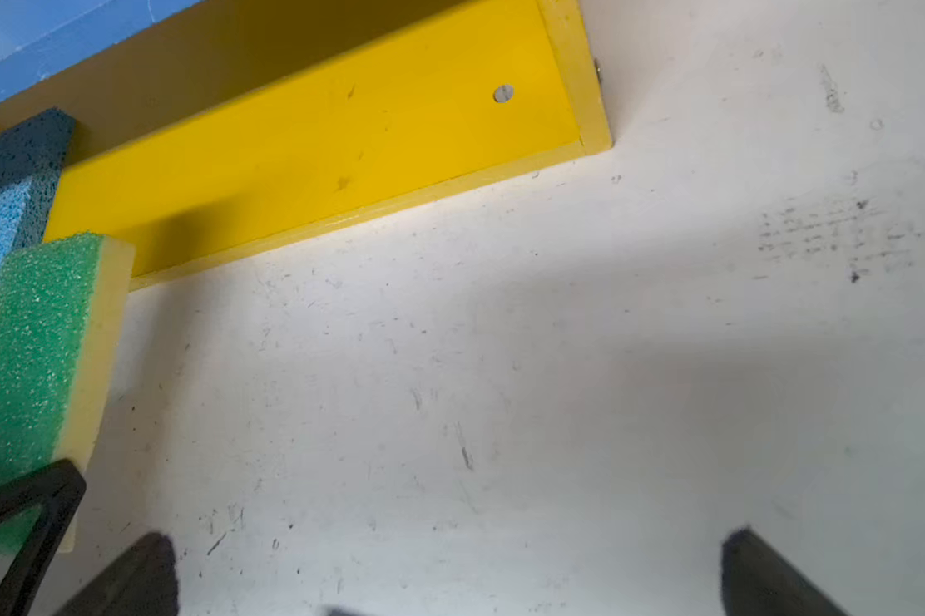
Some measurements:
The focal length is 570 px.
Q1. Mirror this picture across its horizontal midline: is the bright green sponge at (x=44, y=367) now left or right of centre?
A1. left

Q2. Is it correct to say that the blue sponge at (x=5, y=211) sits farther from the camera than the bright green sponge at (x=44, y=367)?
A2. yes

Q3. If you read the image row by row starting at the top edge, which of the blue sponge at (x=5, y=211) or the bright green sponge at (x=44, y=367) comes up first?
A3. the blue sponge

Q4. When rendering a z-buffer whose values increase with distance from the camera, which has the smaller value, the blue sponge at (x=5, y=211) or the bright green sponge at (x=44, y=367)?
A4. the bright green sponge

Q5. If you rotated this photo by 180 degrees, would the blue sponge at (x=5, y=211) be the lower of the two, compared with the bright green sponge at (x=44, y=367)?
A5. yes

